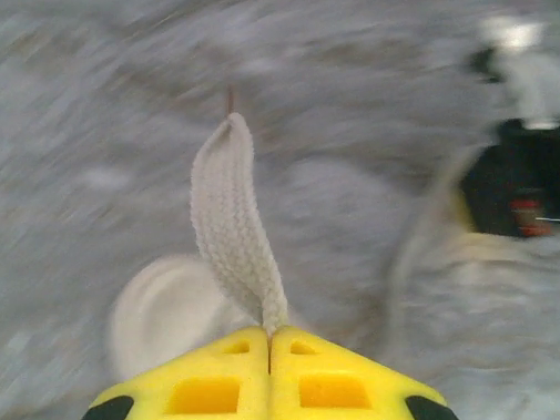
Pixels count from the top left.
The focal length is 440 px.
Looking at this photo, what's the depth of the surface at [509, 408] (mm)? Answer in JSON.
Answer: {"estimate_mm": 303}
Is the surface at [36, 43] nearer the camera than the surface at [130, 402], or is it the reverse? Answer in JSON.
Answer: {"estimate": "surface at [130, 402]"}
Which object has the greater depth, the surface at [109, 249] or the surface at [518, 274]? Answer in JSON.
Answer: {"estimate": "surface at [518, 274]"}
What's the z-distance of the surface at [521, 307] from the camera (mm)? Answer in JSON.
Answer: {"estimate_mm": 329}
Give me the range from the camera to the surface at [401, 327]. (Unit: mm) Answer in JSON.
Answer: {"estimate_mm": 306}
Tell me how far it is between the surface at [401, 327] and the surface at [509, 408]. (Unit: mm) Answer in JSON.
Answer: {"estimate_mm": 88}
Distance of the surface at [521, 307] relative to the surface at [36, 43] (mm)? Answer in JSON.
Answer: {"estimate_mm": 416}
